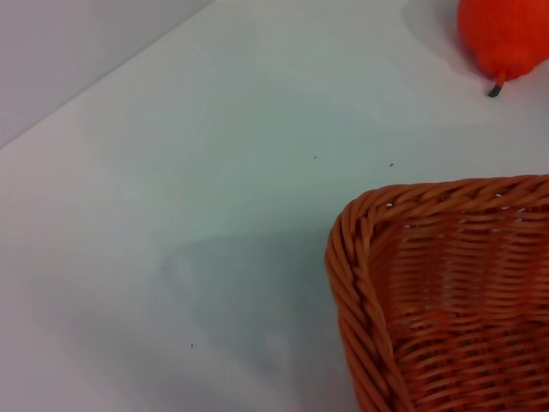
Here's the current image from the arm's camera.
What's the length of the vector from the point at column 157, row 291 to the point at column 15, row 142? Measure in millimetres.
I'd say 149 mm.
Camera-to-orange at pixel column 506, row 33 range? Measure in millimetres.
That's 378 mm.
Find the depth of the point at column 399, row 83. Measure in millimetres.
It's about 403 mm away.
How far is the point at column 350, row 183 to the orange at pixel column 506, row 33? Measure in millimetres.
Looks like 161 mm.
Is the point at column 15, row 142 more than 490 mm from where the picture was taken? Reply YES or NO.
NO
